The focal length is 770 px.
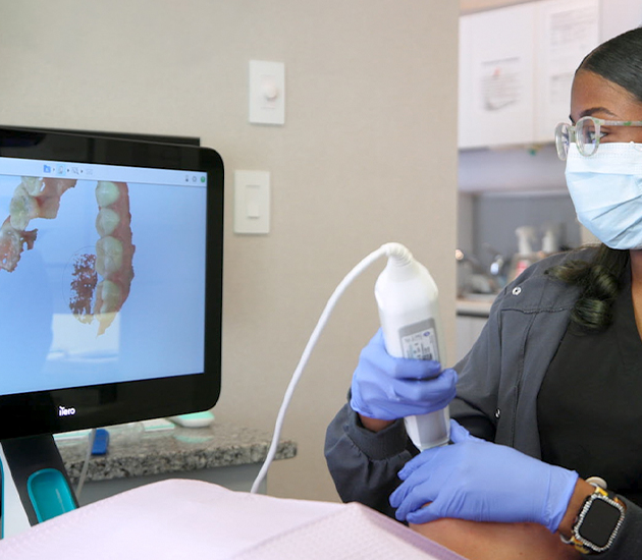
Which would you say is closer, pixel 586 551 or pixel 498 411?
pixel 586 551

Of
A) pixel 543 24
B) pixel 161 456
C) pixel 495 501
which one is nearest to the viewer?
pixel 495 501

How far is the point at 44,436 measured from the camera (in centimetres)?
89

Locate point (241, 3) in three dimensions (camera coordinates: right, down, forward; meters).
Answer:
(-0.17, -0.60, 1.66)

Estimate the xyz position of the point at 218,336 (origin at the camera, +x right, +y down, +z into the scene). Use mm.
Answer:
(-138, 76, 1035)

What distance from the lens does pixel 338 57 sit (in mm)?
1760

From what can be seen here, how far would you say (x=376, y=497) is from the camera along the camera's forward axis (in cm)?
106

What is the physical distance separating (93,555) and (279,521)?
14cm

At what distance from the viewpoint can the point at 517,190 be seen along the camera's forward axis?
435cm

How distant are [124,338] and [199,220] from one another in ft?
0.59

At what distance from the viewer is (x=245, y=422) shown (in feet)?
5.56

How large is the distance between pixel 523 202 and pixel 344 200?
2795mm

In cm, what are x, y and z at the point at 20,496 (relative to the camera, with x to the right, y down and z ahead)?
(-32, 23, 83)

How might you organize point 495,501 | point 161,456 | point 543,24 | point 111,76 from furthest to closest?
point 543,24
point 111,76
point 161,456
point 495,501

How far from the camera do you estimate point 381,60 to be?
1803 millimetres

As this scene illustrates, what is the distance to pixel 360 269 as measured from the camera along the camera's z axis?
761 mm

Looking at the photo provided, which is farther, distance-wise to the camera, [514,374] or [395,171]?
[395,171]

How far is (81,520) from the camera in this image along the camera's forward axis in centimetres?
62

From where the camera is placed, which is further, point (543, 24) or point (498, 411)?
point (543, 24)

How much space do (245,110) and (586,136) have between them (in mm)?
753

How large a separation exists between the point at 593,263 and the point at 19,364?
36.6 inches

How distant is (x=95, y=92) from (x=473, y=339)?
276cm

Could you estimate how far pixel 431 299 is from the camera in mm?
759
